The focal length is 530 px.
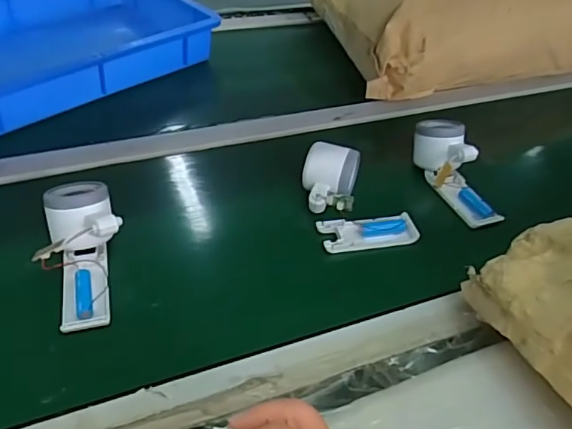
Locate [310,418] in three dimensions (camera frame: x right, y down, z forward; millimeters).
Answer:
(14, 115, 304)

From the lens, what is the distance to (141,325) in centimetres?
47.0

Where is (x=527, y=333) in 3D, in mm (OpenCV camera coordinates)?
(189, 92, 415)

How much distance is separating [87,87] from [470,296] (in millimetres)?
547

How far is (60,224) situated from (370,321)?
30.1 cm

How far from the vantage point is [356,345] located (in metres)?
0.458

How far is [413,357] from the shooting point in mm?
454

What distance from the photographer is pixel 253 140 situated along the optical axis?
687 mm

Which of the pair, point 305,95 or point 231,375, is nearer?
point 231,375

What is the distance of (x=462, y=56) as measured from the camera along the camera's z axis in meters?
0.740

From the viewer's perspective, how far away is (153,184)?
2.114ft

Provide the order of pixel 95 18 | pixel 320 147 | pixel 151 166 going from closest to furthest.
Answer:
pixel 320 147
pixel 151 166
pixel 95 18

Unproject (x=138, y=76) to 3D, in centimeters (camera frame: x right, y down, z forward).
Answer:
(-21.4, -20.1, 75.4)

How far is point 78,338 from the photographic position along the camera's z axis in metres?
0.448

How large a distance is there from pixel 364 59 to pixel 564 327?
1.638ft

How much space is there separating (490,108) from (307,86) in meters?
0.310

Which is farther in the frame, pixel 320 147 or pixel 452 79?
pixel 452 79

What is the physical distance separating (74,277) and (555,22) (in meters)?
0.753

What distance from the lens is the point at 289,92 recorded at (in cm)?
81.0

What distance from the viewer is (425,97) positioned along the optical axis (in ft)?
2.551

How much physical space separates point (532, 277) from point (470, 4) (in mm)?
452

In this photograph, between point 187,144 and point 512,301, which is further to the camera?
point 187,144

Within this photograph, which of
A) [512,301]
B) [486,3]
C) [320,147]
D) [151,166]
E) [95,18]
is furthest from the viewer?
[95,18]
